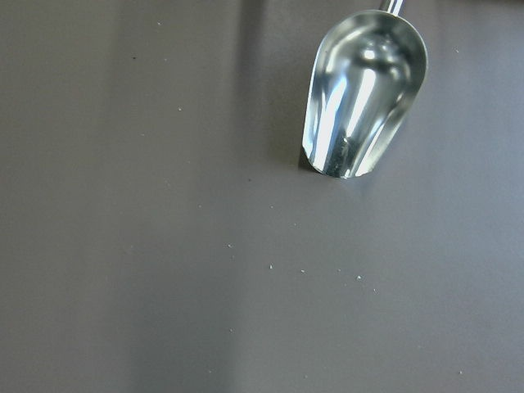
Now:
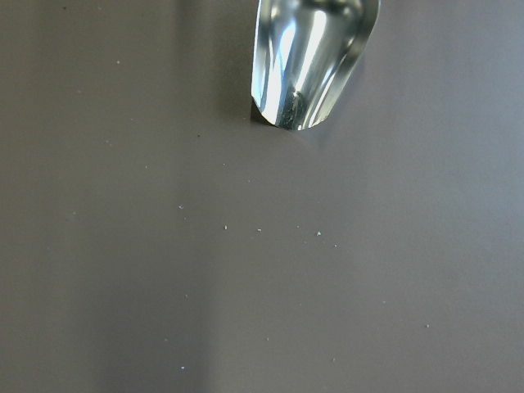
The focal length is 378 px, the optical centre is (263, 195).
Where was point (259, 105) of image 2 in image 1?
[308, 153]
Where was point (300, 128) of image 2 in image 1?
[346, 175]
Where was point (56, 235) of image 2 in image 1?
[115, 265]
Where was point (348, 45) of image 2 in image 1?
[397, 100]
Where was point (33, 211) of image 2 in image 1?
[95, 242]
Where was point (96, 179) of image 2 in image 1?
[154, 215]
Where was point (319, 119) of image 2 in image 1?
[366, 170]
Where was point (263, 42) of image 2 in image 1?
[316, 95]
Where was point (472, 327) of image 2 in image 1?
[505, 377]
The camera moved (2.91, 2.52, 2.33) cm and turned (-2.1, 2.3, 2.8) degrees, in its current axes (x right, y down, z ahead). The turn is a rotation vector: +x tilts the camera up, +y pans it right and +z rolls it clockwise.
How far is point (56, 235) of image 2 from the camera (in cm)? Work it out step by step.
In image 1: (115, 265)
Lens distortion: small
Corrected for the turn = (115, 265) rotated by (2.1, -2.3, -2.8) degrees = (102, 259)
Shift in x = 102 - 56 = 46 px
Pixels from centre = 102 - 263 = -161 px
Depth = (focal length × move right - pixels from centre × move ahead) / shift = (378 × 2.91 - (-161) × 2.33) / 46 = (1099.98 - (-375.13)) / 46 = 1475.11 / 46 = 32.1 cm
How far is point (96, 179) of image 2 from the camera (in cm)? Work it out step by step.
In image 1: (154, 215)
Lens distortion: small
Corrected for the turn = (154, 215) rotated by (2.1, -2.3, -2.8) degrees = (138, 207)
Shift in x = 138 - 96 = 42 px
Pixels from centre = 138 - 263 = -125 px
Depth = (focal length × move right - pixels from centre × move ahead) / shift = (378 × 2.91 - (-125) × 2.33) / 42 = (1099.98 - (-291.25)) / 42 = 1391.23 / 42 = 33.1 cm
